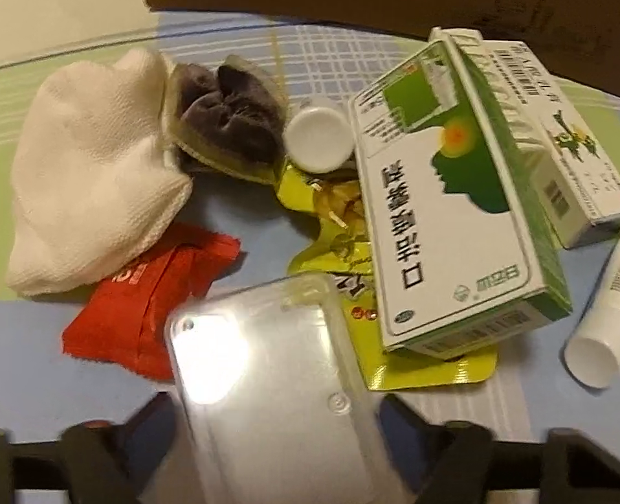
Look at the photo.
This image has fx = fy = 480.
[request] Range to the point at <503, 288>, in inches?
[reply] about 5.0 in
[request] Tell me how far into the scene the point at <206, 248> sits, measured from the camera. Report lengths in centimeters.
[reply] about 18.5 cm
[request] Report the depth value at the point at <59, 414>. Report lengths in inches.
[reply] about 6.3 in
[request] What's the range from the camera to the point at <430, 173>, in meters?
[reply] about 0.158 m
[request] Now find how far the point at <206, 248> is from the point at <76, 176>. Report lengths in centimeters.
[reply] about 5.8 cm
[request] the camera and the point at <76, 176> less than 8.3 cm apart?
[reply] no
